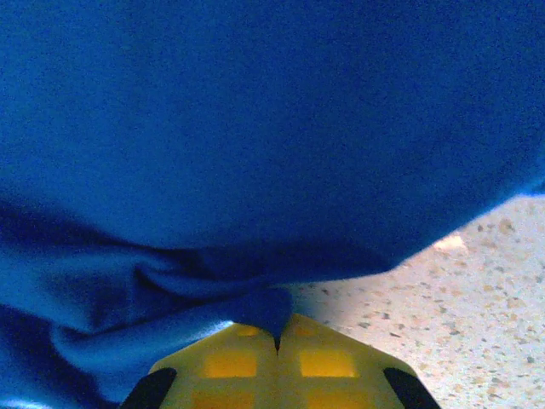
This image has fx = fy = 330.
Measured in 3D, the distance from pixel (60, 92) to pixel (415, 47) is 3.9 inches.
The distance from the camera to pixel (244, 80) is 3.5 inches.
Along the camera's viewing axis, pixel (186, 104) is 3.7 inches out.
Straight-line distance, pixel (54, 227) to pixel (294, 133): 3.8 inches.
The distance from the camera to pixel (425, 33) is 3.0 inches.
